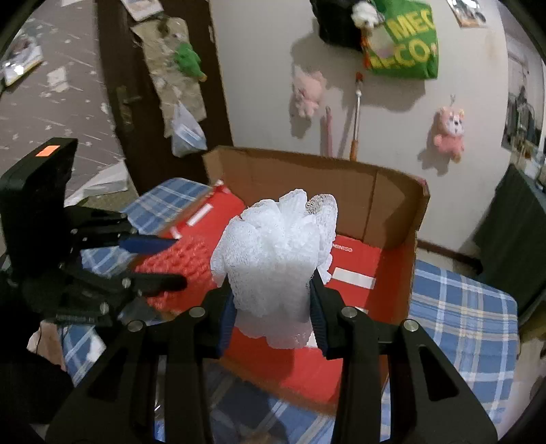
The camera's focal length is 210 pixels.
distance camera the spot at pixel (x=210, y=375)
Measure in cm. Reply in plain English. It's roughly 19.0cm from the lens.
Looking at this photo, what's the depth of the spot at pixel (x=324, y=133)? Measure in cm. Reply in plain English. Depth: 111.5cm.
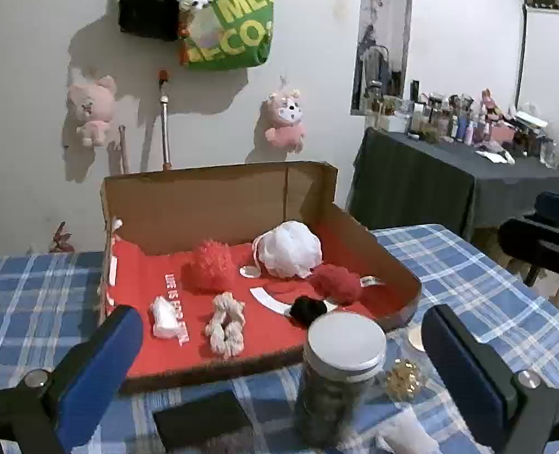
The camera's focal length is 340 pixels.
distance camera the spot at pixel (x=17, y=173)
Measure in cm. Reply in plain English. It's roughly 108.5cm from the lens.
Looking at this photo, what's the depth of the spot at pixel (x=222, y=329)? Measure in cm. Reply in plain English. Depth: 36.5cm.
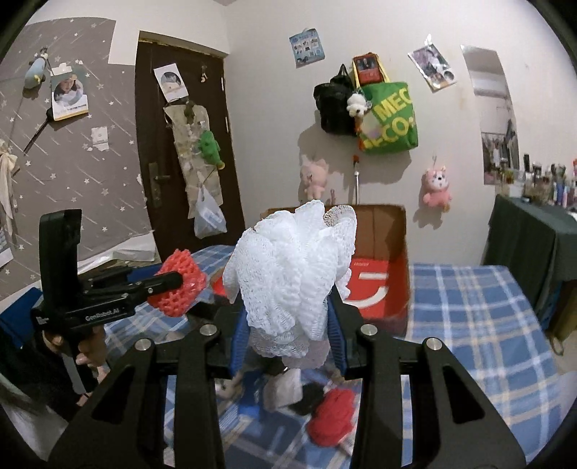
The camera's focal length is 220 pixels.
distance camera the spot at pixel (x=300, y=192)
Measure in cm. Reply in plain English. It's roughly 151.0cm from the lens.
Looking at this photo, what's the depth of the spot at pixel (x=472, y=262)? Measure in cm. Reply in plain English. Depth: 104.3cm.
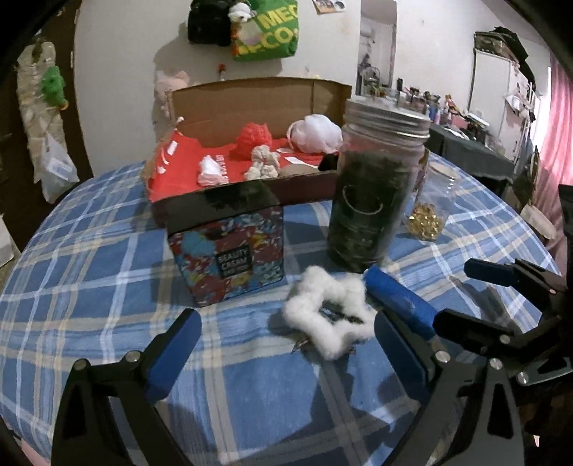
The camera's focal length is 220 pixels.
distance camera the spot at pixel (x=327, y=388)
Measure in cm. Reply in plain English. It's roughly 10.7cm from the lens.
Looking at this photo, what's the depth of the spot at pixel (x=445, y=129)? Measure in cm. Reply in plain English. Depth: 94.3cm.
